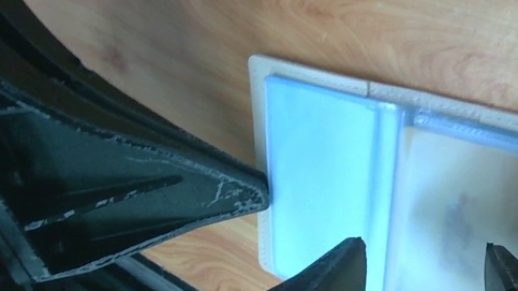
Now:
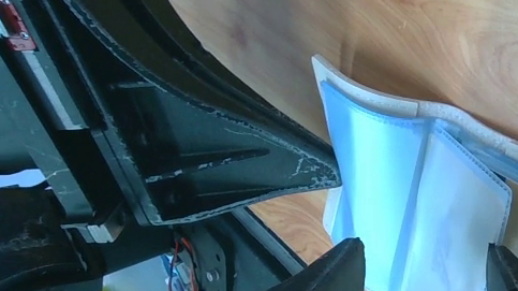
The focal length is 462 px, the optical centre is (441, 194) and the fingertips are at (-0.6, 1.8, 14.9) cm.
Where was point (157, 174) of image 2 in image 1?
[40, 219]
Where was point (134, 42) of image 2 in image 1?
out of view
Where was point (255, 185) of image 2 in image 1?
[167, 218]
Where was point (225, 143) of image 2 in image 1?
[126, 174]
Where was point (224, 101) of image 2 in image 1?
[122, 125]
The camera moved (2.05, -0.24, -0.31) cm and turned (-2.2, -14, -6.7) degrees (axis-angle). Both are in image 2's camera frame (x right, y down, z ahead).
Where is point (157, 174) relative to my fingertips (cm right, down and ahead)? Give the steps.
In image 1: (40, 219)
Lens distortion: small
Without the rotation = (40, 219) rotated by (2.2, 14, 6.7) degrees = (207, 165)
Parallax in x = 207 − 157 = 50 px
Pixels from centre = 207 − 441 = -234 px
Depth = (focal length × move right − pixels from centre × move ahead) / parallax = (462 × 2.05 − (-234) × (-0.31)) / 50 = (947.1 − 72.54) / 50 = 874.56 / 50 = 17.5 cm
Right of the camera = (x − centre x) × depth / focal length = (157 − 441) × 17.5 / 462 = -10.8 cm
Down from the camera = (y − centre y) × depth / focal length = (174 − 194) × 17.5 / 462 = -0.8 cm
Offset = (right, down, depth) − fingertips = (-10.8, -0.8, 17.5) − (-0.6, 1.8, 14.9) = (-10.2, -2.6, 2.6) cm
Would closing now pinch that exact spot? no
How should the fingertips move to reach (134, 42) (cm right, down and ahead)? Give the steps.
In image 1: out of view, so can't triangulate
Depth ≈ 16.1 cm
Right of the camera = (x − centre x) × depth / focal length = (134 − 441) × 16.1 / 462 = -10.7 cm
Down from the camera = (y − centre y) × depth / focal length = (42 − 194) × 16.1 / 462 = -5.3 cm
Offset = (right, down, depth) − fingertips = (-10.7, -5.3, 16.1) − (-0.6, 1.8, 14.9) = (-10.1, -7.1, 1.2) cm
Would closing now pinch that exact spot? no
